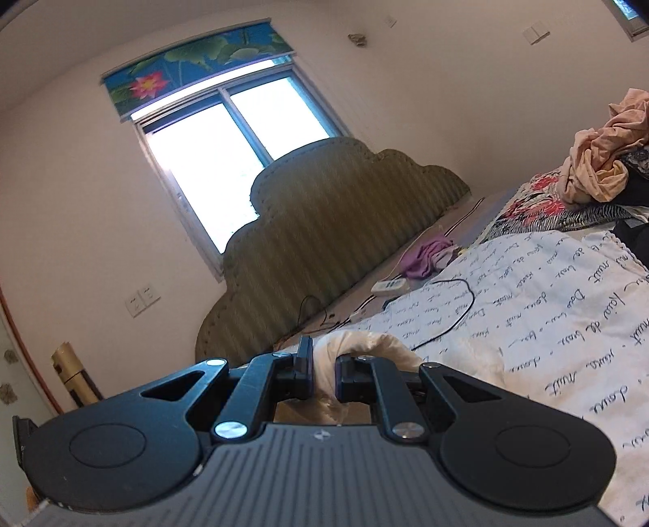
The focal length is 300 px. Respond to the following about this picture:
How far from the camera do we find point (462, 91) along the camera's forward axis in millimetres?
1573

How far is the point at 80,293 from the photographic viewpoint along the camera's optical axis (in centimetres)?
110.2

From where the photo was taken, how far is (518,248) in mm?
545

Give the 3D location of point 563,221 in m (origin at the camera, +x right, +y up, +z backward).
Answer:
(0.683, 0.143, -0.641)

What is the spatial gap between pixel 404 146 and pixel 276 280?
48.84 inches

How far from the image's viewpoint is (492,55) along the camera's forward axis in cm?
125.0

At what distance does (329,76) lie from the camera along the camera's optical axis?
174.1 centimetres

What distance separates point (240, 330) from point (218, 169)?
0.85 meters

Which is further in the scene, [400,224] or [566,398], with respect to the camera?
[400,224]

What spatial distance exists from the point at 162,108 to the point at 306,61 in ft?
3.33

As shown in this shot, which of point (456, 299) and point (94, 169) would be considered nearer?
point (456, 299)

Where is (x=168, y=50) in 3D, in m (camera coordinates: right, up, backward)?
(-0.945, 1.376, -1.321)

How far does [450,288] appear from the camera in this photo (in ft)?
2.34

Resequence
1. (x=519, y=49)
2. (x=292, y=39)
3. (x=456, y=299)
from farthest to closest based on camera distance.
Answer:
1. (x=292, y=39)
2. (x=519, y=49)
3. (x=456, y=299)

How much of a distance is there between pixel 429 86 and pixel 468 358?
2.08 metres

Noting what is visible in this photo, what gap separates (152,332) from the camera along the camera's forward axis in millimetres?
1216

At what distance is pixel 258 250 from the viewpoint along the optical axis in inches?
54.84

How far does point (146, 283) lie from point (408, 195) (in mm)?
1529

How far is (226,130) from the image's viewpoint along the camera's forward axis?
1.52 m

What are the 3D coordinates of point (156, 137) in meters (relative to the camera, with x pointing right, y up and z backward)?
(-0.907, 0.746, -1.371)

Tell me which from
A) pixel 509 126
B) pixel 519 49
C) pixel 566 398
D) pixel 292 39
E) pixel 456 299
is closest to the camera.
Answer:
pixel 566 398

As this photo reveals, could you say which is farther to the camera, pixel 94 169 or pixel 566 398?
pixel 94 169

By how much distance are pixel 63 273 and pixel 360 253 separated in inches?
60.82
